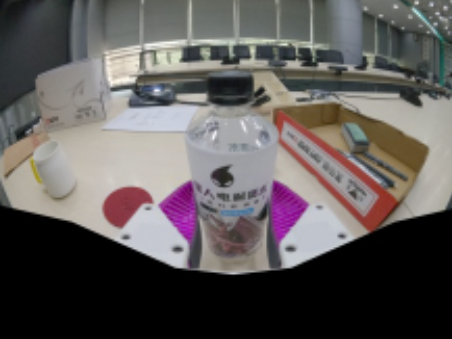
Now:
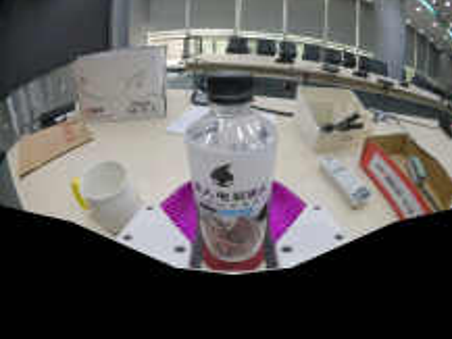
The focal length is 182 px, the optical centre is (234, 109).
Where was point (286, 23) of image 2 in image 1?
[238, 27]
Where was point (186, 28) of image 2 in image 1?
[141, 42]
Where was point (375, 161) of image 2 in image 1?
[286, 130]
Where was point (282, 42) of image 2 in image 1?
[235, 46]
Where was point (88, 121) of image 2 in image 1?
[48, 130]
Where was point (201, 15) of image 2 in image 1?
[154, 29]
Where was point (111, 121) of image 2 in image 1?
[65, 128]
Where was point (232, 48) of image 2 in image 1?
[186, 58]
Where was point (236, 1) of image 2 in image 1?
[187, 10]
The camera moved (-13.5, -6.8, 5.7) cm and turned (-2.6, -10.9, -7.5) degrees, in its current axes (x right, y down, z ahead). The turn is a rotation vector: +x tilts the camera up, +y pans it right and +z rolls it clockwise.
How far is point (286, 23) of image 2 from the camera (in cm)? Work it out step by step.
In image 1: (238, 27)
Lens distortion: too large to triangulate
Estimated depth ≈ 468.5 cm
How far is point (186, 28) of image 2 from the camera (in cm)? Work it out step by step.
In image 1: (141, 42)
Lens distortion: too large to triangulate
Estimated depth ≈ 464.1 cm
